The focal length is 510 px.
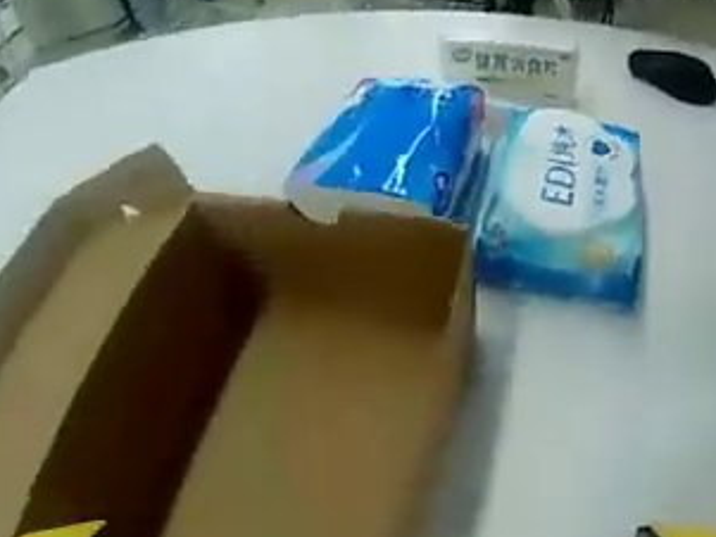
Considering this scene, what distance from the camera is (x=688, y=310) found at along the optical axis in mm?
267

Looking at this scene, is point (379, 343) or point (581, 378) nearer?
point (581, 378)

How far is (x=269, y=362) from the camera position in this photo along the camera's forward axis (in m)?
0.29

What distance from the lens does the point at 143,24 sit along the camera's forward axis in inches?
116.57

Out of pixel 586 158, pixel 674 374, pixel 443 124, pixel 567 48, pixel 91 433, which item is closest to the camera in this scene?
pixel 91 433

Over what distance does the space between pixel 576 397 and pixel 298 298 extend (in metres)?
0.17

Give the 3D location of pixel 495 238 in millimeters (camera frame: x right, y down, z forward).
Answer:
(77, -17, 273)

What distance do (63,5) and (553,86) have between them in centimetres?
402.4

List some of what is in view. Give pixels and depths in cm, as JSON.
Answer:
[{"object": "light-blue EDI wipes pack", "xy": [569, 205], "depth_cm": 25.9}, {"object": "small white carton", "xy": [507, 58], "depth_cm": 38.5}, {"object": "black mouse", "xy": [676, 79], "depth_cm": 39.4}, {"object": "open brown cardboard shoe box", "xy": [201, 447], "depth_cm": 26.6}, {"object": "blue soft pack", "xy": [391, 141], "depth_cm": 31.4}]

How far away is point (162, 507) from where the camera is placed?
24.1 cm

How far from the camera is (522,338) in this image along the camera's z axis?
0.28 metres

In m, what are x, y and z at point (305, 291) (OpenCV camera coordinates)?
(-0.031, 0.013, 0.299)

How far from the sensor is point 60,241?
0.34 metres

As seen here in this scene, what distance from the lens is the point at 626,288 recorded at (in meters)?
0.26

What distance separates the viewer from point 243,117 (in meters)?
0.48

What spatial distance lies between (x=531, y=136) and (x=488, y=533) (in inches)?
9.18

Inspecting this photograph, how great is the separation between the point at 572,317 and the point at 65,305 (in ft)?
1.05

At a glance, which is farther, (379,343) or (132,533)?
(379,343)
